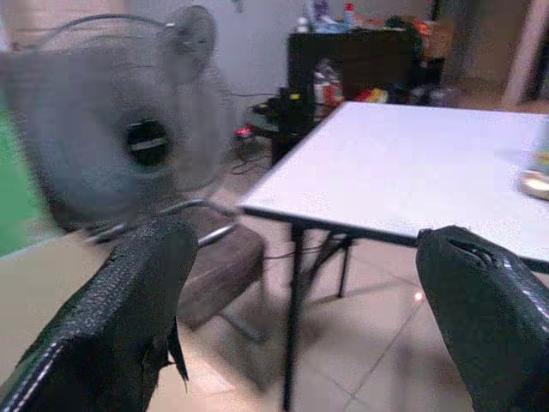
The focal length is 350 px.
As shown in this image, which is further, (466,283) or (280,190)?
(280,190)

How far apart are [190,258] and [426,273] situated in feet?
0.21

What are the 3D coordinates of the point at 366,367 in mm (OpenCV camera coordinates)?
(263, 464, 1019)

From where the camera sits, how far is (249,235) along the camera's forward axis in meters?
0.88

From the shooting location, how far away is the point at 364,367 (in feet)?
3.34

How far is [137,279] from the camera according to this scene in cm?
6.9

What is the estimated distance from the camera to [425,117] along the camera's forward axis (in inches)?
34.62

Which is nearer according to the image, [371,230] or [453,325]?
[453,325]

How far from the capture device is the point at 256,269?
0.88m

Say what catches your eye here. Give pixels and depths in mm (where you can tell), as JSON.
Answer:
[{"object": "grey floor fan", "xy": [129, 137]}, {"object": "chair", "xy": [214, 258], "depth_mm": 816}]

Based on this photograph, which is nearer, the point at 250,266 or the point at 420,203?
the point at 420,203

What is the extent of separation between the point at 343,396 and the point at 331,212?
0.70m

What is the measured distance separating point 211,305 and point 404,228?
1.734ft

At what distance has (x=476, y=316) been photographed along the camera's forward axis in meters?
0.07

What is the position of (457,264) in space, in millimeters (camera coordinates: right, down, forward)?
(42, 13, 80)

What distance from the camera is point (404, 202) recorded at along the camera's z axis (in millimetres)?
479

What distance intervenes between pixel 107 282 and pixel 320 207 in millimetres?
420

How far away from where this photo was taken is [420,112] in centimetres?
91.1
